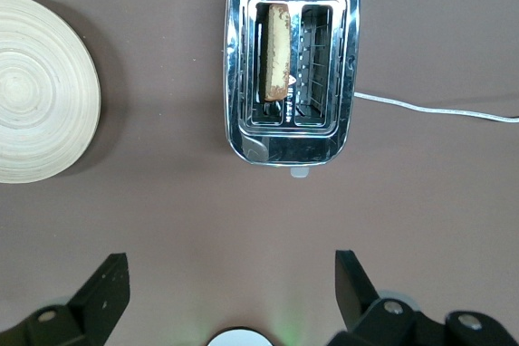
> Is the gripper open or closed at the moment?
The gripper is open.
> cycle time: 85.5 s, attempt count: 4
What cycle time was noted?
85.5 s
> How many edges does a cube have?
12 edges
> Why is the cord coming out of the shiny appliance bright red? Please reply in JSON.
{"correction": "The cord is white, not bright red."}
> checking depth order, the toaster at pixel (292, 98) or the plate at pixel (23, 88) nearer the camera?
toaster
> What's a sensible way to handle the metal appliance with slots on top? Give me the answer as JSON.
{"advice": "Unplug it and let it cool before moving it, hold it by the outer sides, and keep metal tools out of the slots."}
